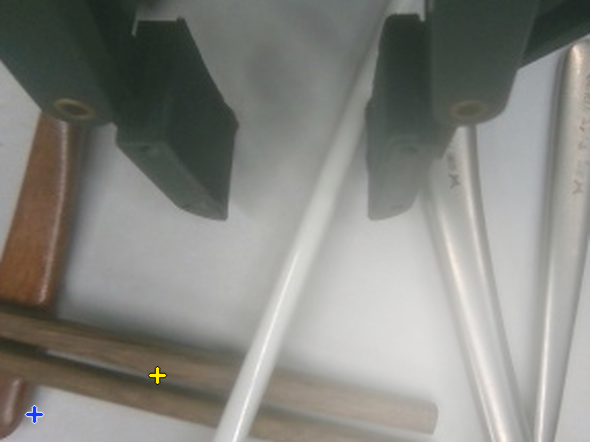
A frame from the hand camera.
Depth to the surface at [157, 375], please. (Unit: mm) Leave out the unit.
112
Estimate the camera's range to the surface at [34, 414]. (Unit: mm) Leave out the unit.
125
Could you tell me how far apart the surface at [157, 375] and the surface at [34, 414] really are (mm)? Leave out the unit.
40
